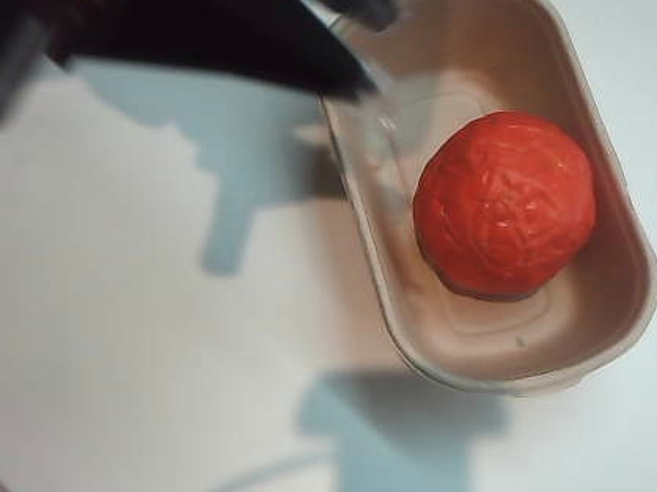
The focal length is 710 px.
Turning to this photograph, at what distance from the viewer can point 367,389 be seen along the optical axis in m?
0.322

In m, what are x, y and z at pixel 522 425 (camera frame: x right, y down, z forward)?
(0.087, 0.080, 0.313)

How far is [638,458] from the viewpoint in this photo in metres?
0.305

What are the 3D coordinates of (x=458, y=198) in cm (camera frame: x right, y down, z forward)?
(5.0, -1.8, 27.7)

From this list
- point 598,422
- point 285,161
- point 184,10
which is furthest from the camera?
point 285,161

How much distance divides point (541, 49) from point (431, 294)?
123mm

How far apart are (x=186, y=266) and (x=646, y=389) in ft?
0.726

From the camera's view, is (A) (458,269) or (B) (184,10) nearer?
(B) (184,10)

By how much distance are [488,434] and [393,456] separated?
43 millimetres

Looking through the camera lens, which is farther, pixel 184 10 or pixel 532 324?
pixel 532 324

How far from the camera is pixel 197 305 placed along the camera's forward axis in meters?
0.340

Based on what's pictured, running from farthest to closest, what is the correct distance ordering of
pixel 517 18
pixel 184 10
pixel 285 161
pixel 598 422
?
pixel 285 161
pixel 517 18
pixel 598 422
pixel 184 10

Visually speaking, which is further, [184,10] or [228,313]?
[228,313]

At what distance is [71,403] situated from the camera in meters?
0.328

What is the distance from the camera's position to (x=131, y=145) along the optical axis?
37.0cm

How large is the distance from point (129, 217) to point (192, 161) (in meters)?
0.042

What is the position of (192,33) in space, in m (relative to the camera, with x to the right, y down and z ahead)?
(-0.032, -0.049, 0.173)

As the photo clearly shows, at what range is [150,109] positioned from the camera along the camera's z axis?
37.7 cm

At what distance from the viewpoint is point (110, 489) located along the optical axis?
31.4 centimetres

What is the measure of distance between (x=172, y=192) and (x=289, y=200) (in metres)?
0.059

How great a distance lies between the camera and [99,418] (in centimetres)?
32.5

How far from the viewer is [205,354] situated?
332 mm

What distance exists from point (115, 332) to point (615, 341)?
0.221 meters
